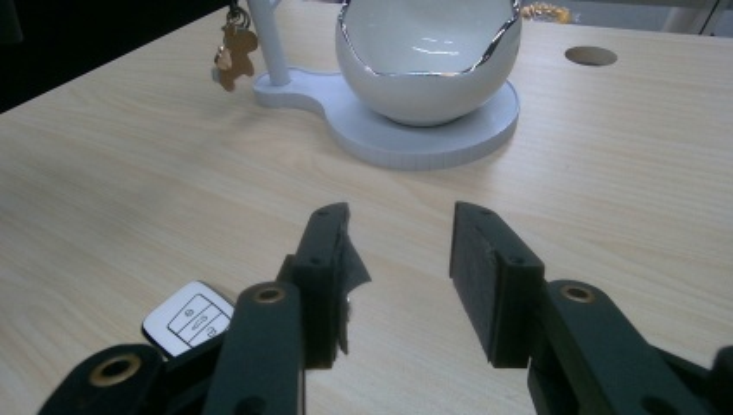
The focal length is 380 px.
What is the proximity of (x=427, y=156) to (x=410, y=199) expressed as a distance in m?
0.037

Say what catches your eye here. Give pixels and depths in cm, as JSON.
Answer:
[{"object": "small brown gingerbread-man charm", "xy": [232, 51], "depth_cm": 34.1}, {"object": "fob", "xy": [185, 320], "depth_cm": 18.9}]

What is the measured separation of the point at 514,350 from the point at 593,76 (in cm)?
36.8

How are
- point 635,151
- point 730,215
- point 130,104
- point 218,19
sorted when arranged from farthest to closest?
1. point 218,19
2. point 130,104
3. point 635,151
4. point 730,215

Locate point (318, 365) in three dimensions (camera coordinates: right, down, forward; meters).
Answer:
(-0.010, 0.033, 0.077)

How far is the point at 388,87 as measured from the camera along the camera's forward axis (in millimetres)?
254

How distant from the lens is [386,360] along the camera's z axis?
18.7 cm

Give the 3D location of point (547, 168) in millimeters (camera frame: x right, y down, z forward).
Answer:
(132, -28, 272)

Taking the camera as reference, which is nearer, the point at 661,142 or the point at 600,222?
the point at 600,222

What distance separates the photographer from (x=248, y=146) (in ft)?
1.076

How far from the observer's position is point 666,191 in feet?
0.810

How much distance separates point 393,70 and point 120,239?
24.0 centimetres

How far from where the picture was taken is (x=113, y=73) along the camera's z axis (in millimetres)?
467

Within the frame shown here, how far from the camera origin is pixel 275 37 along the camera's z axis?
34.5cm

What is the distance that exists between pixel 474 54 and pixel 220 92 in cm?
26.6

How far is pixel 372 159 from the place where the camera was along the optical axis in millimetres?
291

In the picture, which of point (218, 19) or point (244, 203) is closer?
point (244, 203)

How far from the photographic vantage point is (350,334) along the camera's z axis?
0.651 feet
